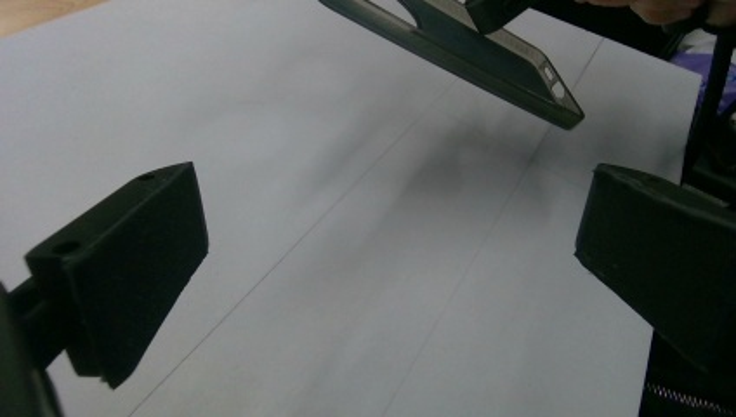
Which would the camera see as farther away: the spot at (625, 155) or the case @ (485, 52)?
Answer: the spot at (625, 155)
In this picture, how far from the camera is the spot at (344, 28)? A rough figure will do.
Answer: 369 mm
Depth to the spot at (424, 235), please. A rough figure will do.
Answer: 242 mm
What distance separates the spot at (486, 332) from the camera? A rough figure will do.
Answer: 210 mm
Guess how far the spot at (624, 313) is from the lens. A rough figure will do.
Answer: 229 mm
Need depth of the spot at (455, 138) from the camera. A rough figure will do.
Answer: 299 mm
